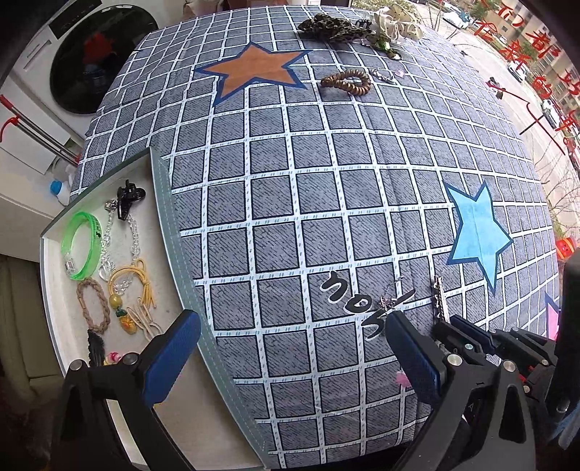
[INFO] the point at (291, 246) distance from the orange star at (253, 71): 23 centimetres.
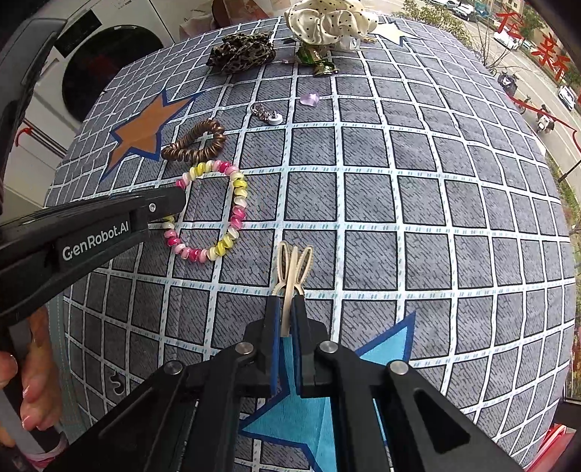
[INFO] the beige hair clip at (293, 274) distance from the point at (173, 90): 29 centimetres.
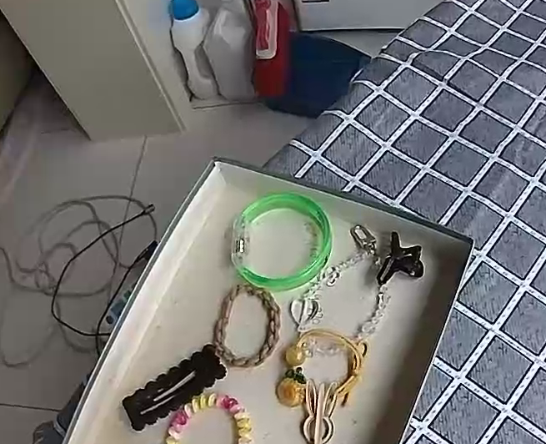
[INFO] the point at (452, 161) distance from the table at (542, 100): 11 centimetres.
